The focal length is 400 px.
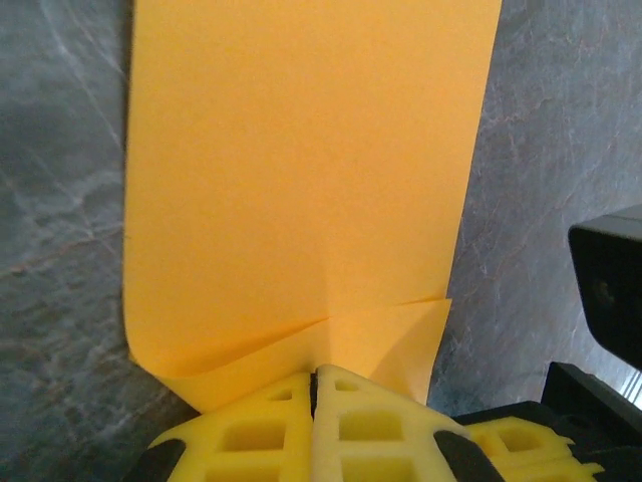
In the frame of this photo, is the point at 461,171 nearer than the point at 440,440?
No

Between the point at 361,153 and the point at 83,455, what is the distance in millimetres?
79

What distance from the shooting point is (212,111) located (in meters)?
0.067

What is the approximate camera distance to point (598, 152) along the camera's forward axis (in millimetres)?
225

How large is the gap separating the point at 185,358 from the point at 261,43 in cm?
5.8

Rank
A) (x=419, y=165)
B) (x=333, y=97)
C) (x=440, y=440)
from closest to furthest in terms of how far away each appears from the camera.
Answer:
1. (x=440, y=440)
2. (x=333, y=97)
3. (x=419, y=165)

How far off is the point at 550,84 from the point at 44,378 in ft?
0.642

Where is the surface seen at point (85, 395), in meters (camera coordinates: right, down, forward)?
(-0.037, 0.024, 0.062)

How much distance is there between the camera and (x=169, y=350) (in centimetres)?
6.9

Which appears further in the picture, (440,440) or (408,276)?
(408,276)

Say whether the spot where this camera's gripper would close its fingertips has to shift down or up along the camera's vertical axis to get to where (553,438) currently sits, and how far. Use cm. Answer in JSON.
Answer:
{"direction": "down", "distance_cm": 2.2}

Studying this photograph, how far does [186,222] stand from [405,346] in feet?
0.257

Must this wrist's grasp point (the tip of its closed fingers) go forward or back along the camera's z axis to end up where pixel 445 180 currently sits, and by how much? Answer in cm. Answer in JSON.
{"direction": "forward", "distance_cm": 2.6}

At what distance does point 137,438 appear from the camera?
0.225ft

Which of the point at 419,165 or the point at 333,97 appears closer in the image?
the point at 333,97

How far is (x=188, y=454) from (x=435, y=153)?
96 mm

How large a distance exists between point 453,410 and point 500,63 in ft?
0.417

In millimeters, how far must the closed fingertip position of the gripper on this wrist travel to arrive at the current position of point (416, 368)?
43

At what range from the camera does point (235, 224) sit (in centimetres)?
7.4

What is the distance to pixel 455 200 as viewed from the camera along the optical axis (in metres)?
0.126

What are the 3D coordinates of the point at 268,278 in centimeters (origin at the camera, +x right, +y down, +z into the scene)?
(-1.0, 0.7, 8.0)

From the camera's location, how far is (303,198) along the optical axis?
0.273ft

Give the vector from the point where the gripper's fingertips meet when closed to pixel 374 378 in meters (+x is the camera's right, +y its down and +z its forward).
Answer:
(0.015, 0.003, 0.016)

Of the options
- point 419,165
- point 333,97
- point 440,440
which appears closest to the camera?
point 440,440

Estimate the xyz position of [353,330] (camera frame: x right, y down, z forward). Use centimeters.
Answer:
(1.0, 2.3, 10.1)

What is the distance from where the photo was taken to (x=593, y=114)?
20.9cm

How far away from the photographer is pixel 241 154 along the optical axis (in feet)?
0.236
